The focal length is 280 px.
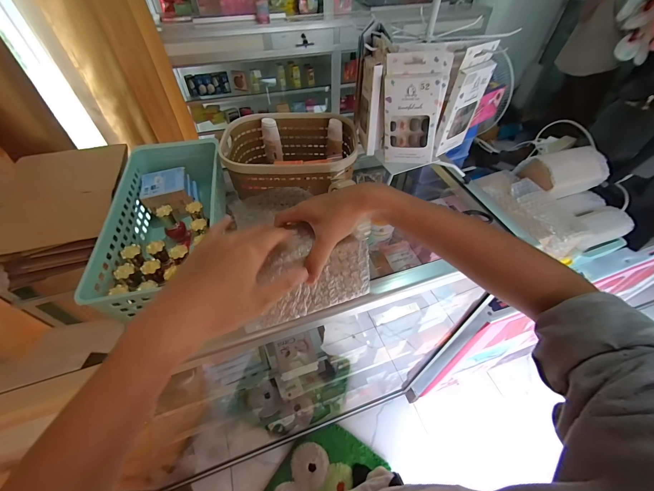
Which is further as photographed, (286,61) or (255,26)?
(286,61)

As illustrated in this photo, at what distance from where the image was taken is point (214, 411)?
1.109 meters

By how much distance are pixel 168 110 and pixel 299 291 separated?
125.6cm

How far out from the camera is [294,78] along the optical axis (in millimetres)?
1646

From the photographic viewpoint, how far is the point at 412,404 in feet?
3.960

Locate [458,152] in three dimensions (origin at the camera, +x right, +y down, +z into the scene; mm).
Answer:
(324, -231, 698)

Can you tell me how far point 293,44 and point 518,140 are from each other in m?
1.977

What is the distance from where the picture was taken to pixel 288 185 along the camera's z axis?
43.9 cm

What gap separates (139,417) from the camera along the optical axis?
0.624 feet

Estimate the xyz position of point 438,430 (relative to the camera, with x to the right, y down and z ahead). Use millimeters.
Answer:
(440, 729, 1110)

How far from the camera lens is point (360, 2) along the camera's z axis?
171.5 centimetres

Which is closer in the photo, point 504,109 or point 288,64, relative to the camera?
point 504,109

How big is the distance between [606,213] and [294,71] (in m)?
1.573

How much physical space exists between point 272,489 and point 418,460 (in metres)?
0.553

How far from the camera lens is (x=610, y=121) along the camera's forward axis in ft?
2.949

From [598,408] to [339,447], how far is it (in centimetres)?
113.4

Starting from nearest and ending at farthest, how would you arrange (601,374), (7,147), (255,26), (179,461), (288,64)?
(601,374) < (7,147) < (179,461) < (255,26) < (288,64)

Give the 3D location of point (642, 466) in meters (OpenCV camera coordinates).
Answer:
(0.194, 0.136, 0.174)

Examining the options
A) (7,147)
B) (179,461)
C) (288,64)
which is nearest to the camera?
(7,147)

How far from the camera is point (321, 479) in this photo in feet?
3.431

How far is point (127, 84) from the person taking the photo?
871 mm

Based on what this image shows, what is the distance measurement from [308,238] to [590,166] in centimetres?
71.1

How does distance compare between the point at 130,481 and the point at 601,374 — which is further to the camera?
the point at 130,481
